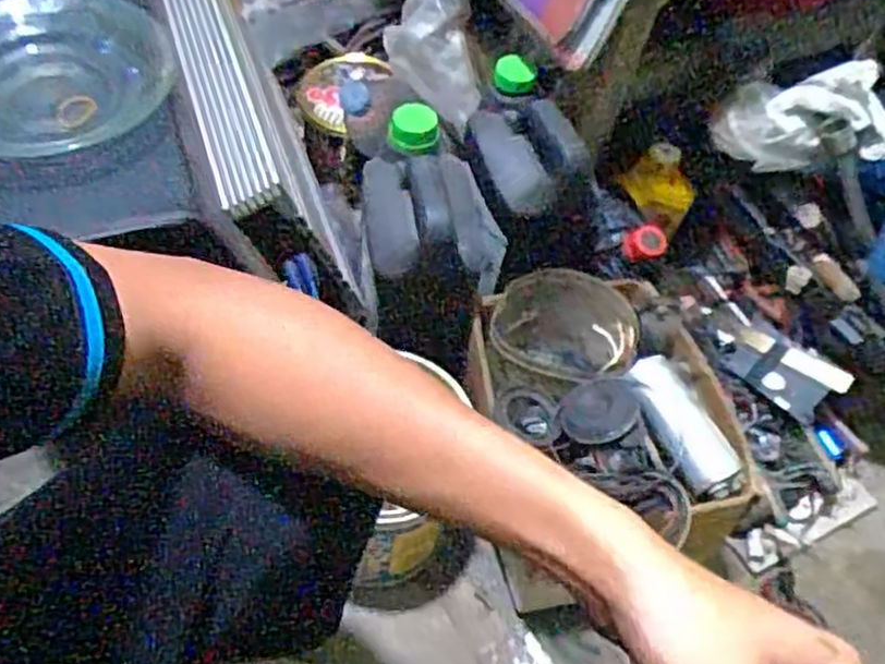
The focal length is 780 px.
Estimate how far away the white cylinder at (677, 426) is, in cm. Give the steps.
Endpoints: (638, 359), (729, 492)
True size ~ 14.6 cm
Apparent size = sqrt((729 - 638)**2 + (492 - 359)**2) = 161 px
Depth = focal length * true size / apparent size = 780 * 14.6 / 161 = 70.7 cm
